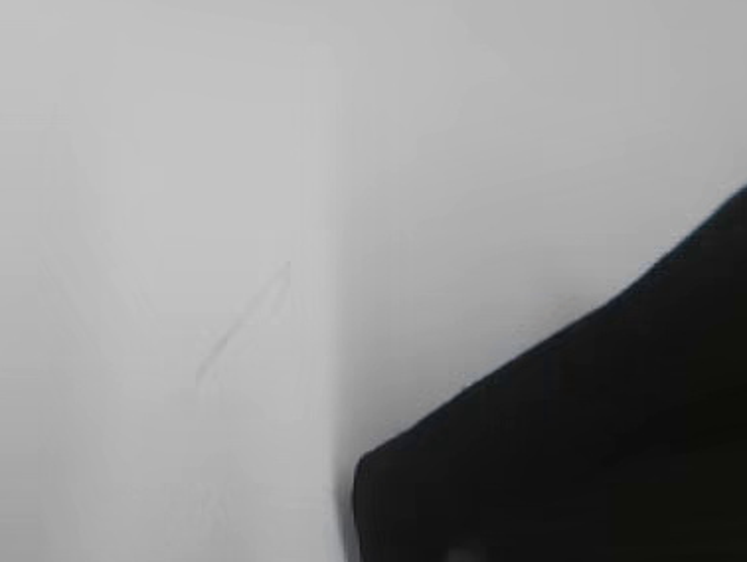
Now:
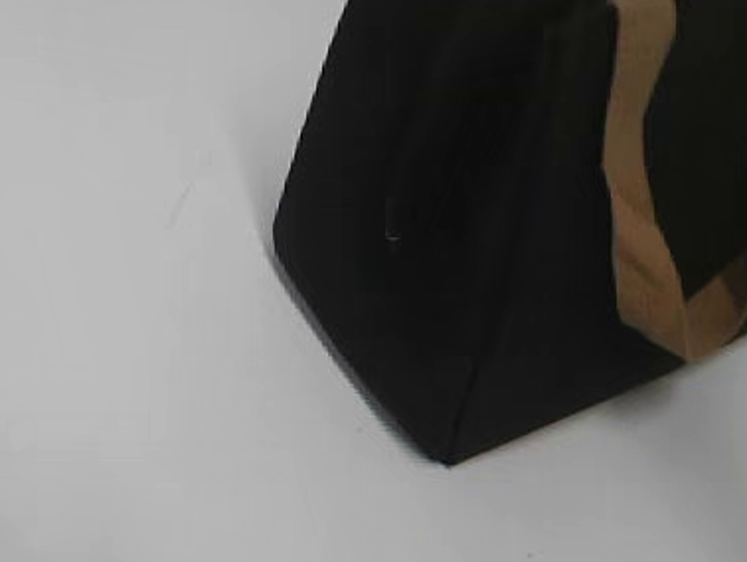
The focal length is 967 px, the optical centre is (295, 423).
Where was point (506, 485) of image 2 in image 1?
out of view
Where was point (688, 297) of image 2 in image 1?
out of view
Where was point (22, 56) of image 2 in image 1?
out of view
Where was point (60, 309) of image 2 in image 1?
out of view
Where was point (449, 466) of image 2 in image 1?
out of view
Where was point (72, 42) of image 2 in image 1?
out of view
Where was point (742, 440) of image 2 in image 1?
out of view
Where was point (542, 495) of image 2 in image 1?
out of view
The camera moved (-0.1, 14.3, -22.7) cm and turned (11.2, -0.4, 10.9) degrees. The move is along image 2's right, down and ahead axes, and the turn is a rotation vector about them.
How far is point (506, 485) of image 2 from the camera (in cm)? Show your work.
Match in image 1: out of view, so can't triangulate
Depth ≈ 42.3 cm
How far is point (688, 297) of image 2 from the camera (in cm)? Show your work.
Match in image 1: out of view, so can't triangulate
Depth ≈ 39.8 cm
